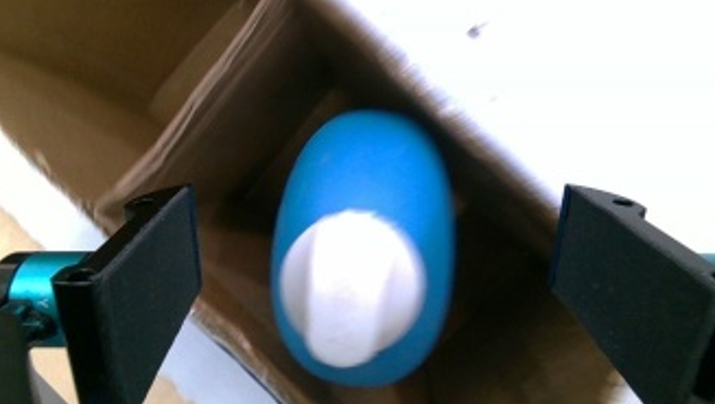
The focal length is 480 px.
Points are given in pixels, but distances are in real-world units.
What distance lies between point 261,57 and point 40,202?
243 mm

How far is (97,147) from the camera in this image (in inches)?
7.92

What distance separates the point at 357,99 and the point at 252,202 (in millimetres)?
94

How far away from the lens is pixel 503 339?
232mm

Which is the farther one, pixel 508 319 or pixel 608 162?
pixel 608 162

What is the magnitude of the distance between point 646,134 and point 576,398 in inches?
7.53

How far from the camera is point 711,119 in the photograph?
281 mm

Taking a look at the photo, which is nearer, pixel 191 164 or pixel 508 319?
pixel 191 164

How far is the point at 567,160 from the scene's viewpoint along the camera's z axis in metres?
0.29

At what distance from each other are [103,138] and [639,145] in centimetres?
29.1

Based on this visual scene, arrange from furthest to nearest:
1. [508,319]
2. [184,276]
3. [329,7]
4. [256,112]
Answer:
[508,319] > [256,112] > [329,7] > [184,276]

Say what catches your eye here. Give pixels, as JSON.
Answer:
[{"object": "white cap", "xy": [364, 245]}]

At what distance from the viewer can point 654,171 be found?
0.28 m

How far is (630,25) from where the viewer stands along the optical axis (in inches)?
11.23

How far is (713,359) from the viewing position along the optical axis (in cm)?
7.0

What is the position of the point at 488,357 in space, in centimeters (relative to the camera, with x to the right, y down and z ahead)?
(6.3, 7.5, 23.2)

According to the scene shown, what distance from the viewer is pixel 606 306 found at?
0.09m

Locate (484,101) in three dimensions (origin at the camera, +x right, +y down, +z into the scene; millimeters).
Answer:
(76, -61, 291)
